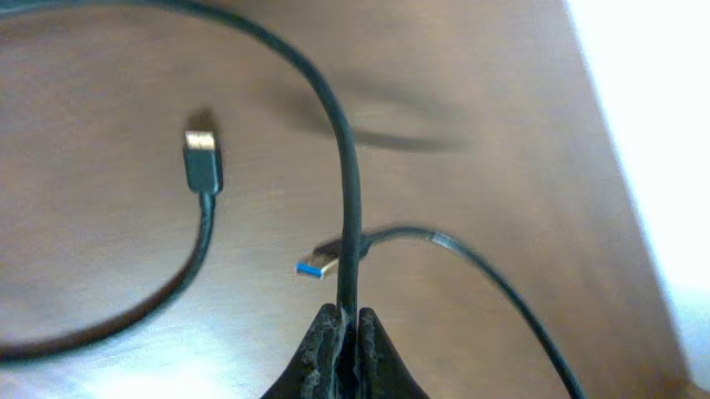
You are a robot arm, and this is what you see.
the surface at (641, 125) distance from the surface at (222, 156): 0.36m
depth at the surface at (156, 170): 0.16m
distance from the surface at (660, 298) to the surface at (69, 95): 0.63m
